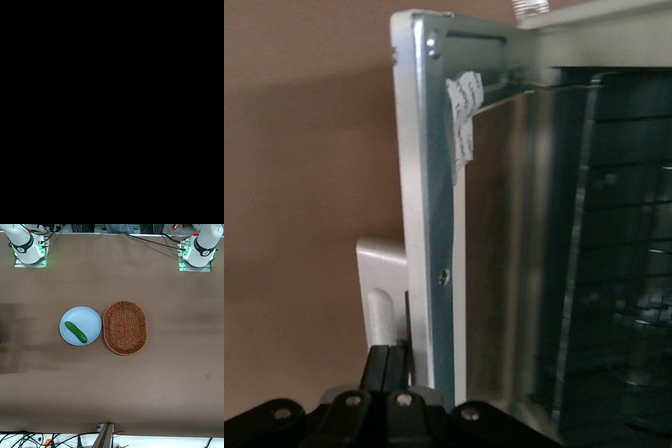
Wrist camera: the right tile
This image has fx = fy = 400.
Q: Could you work out the distance between the spot at 473,240 and the pale handle at 379,291?
A: 10.4 cm
Q: Camera distance of the pale handle at 379,291?
A: 17.0 cm
Q: How far are the spot at 339,336 and the spot at 509,261 from each other?
A: 15.0 cm
Q: What is the depth value of the spot at 418,262?
A: 13.2 cm
